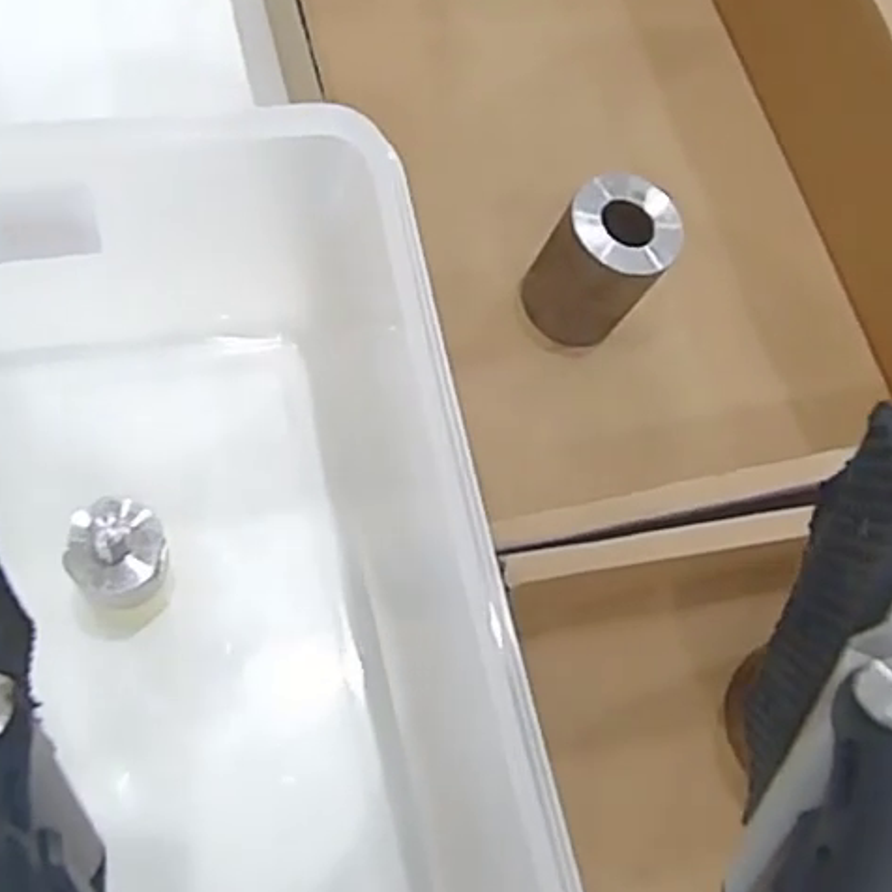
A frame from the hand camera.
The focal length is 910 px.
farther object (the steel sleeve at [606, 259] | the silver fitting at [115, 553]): The steel sleeve.
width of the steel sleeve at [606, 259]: 3 centimeters.
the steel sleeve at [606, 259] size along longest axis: 6 centimeters.
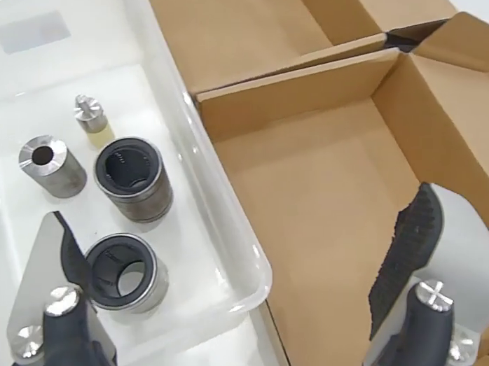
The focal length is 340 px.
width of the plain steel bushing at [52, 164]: 4 centimeters.
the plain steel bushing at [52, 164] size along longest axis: 6 centimeters.
